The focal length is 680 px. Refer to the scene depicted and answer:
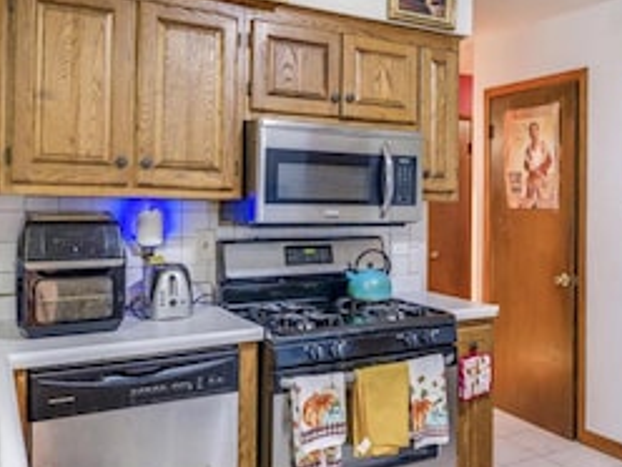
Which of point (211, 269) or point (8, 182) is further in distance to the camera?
point (211, 269)

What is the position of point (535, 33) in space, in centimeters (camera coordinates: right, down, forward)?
(134, -118, 380)

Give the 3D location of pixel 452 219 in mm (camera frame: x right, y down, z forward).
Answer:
(1000, -99, 4568)

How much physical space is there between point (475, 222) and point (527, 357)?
0.96 m

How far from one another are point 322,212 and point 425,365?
71 cm

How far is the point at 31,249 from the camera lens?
2291 millimetres

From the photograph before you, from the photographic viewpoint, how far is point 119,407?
216 centimetres

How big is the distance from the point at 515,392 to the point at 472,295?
0.70m

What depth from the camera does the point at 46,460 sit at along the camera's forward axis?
2.10 meters

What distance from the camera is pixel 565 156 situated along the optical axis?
3591 millimetres

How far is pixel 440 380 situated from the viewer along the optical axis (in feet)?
8.21

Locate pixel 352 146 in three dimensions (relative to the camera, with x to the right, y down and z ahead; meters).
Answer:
(0.19, -0.35, 2.70)

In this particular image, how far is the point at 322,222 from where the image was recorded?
269 cm

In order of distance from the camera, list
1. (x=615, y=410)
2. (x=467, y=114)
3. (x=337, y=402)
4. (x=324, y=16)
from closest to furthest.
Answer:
(x=337, y=402), (x=324, y=16), (x=615, y=410), (x=467, y=114)

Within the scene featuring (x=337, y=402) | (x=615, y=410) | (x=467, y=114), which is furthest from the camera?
(x=467, y=114)

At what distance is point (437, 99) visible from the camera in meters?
2.96

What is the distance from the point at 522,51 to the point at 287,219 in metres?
2.14

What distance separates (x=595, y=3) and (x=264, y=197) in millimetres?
2114

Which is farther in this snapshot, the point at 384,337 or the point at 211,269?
the point at 211,269

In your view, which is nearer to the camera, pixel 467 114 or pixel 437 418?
pixel 437 418

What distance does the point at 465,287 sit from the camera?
4.52 m

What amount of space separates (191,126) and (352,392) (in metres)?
1.11

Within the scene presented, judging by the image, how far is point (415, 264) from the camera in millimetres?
3242
